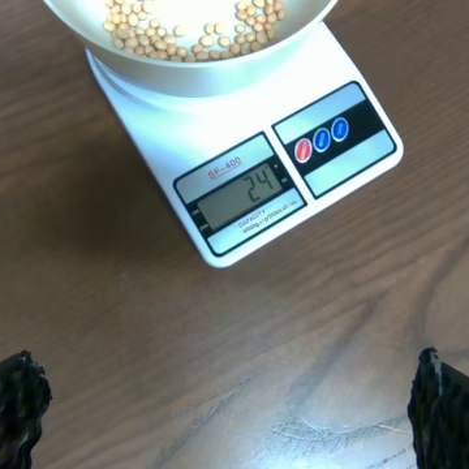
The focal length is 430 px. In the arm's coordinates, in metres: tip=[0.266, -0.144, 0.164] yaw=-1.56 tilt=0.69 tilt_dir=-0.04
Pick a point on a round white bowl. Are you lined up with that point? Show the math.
Round white bowl: at (202, 80)
Spot straight below the gripper: (219, 353)
Gap right in the image ≈ -0.012 m
Gap up in the image ≈ 0.131 m
Image right, in the arm's axes = (cos(yaw), sin(yaw)) = (cos(-1.56), sin(-1.56)) = (0.011, -1.000)
Image up, in the arm's axes = (-sin(yaw), cos(yaw)) = (1.000, 0.011)
Move = gap right * image right + gap up * image up = -0.012 * (0.011, -1.000) + 0.131 * (1.000, 0.011) = (0.131, 0.013) m
New position = tip + move = (0.266, -0.144) + (0.131, 0.013) = (0.397, -0.131) m
Distance to move = sqrt(0.131^2 + 0.013^2) = 0.132 m
Lined up (within 0.02 m)? 0.132 >= 0.02, so no
